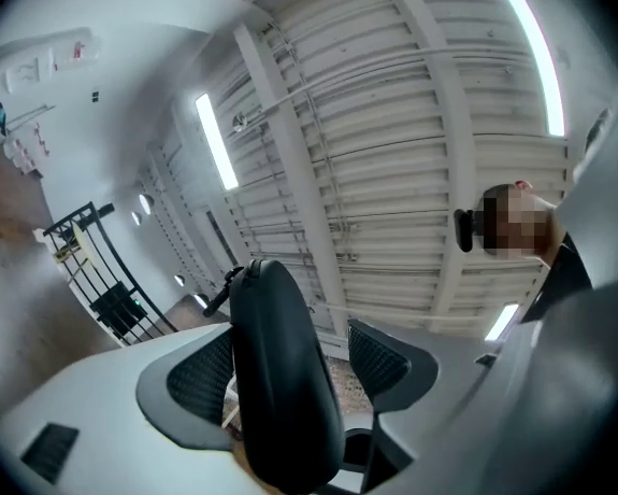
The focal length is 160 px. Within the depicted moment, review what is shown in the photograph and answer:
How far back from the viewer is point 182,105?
1754 millimetres

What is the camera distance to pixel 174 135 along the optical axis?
2.349 m

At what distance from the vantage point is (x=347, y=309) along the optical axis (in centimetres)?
275.4

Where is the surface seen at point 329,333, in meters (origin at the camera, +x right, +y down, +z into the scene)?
(0.504, 2.007, 3.599)

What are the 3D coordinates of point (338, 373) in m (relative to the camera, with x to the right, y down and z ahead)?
(0.636, 2.563, 2.856)

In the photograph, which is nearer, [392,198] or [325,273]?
[392,198]

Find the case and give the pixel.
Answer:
(279, 398)

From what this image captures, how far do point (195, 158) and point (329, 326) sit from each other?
4425mm

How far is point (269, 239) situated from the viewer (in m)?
2.905

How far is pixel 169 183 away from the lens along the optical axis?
10.402 feet

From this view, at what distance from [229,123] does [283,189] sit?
1335mm

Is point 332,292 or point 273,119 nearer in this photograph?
point 273,119

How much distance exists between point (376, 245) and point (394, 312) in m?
1.410

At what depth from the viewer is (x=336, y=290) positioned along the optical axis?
2.590 meters

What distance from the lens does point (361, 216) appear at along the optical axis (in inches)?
78.32

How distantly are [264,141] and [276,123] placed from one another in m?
0.584

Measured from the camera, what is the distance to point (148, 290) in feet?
13.523

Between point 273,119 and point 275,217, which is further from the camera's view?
point 275,217
